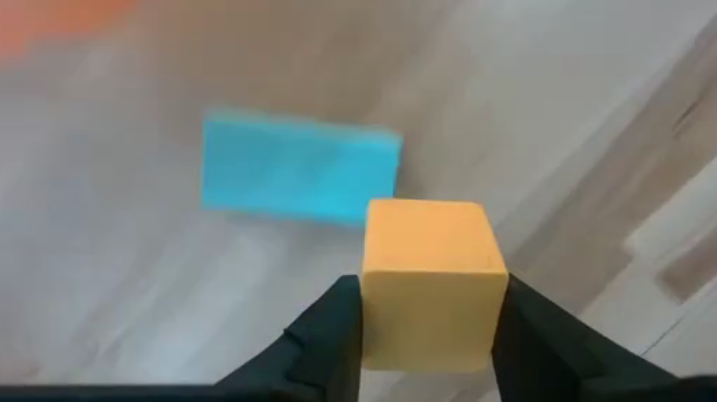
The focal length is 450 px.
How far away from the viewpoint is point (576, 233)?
0.554 feet

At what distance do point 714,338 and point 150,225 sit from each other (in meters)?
0.236

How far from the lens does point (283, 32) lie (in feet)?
0.477

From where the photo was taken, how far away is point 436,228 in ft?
0.339

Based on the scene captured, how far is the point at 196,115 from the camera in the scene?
0.496 feet

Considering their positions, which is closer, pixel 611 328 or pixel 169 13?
pixel 169 13

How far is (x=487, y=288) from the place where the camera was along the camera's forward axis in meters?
0.089

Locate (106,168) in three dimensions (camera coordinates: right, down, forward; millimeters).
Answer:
(-83, -11, 155)

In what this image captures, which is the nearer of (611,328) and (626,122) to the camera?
(626,122)

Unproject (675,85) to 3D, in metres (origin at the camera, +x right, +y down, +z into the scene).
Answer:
(0.113, -0.041, 0.155)

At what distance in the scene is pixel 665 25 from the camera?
150mm

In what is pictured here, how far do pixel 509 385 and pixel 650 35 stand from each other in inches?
5.31

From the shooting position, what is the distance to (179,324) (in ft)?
0.563

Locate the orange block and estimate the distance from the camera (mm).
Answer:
(433,285), 89 mm

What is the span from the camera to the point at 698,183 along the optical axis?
166 millimetres

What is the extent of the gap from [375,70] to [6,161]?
123 millimetres

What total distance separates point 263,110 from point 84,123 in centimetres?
5.7

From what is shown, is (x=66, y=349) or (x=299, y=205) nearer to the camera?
(x=299, y=205)
